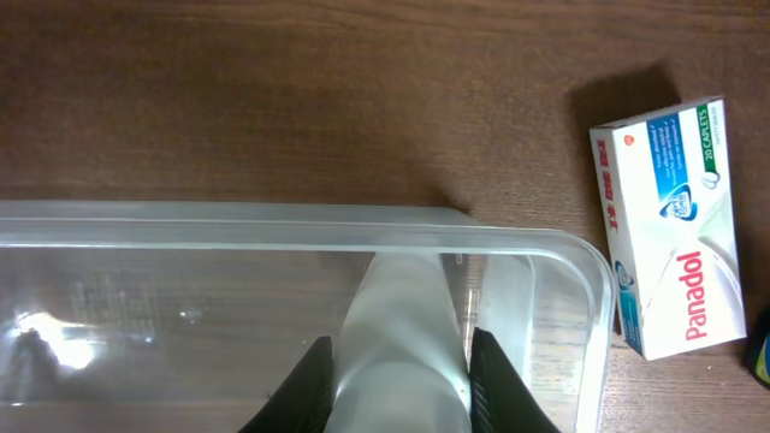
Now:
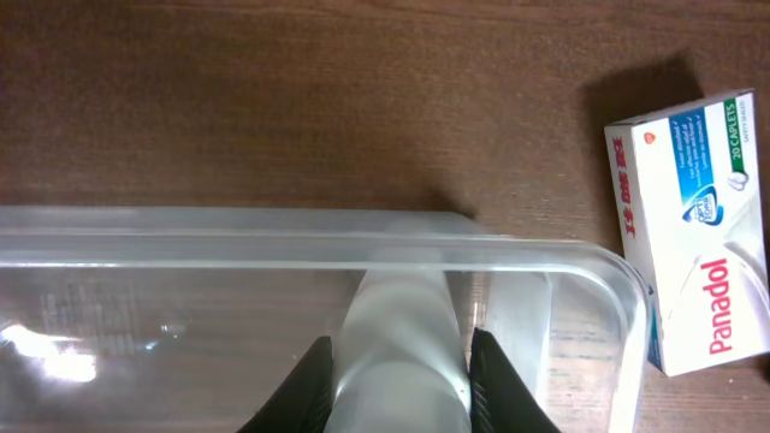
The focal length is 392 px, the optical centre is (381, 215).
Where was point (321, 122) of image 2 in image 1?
[329, 124]
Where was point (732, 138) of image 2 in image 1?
[704, 141]
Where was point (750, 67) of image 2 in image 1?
[724, 75]
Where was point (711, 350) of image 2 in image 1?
[687, 336]
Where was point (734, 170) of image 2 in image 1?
[707, 170]
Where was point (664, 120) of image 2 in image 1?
[642, 124]
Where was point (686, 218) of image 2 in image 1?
[663, 214]
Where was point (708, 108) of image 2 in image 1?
[681, 113]
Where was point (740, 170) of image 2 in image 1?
[712, 170]
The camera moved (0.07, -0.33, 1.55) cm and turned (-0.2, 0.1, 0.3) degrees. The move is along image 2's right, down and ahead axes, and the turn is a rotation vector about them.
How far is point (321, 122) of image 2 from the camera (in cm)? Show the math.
Match in image 1: (329, 124)
Lens distortion: small
Without the rotation = (329, 124) rotated by (0.2, -0.1, -0.3) degrees = (328, 123)
Shift in x = 328 - 321 = 7 px, too small to triangulate
Estimated depth ≈ 17.7 cm
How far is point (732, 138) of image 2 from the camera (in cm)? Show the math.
Match in image 1: (704, 141)
Lens distortion: small
Without the rotation = (704, 141) rotated by (0.2, -0.1, -0.3) degrees = (703, 138)
Shift in x = 703 - 732 = -29 px
Pixels from centre = 703 - 381 = 322 px
Depth = (focal length * move right - pixels from centre * move ahead) / shift = (392 * 0.07 - 322 * 1.55) / (-29) = (27.44 - 499.1) / (-29) = -471.66 / (-29) = 16.3 cm
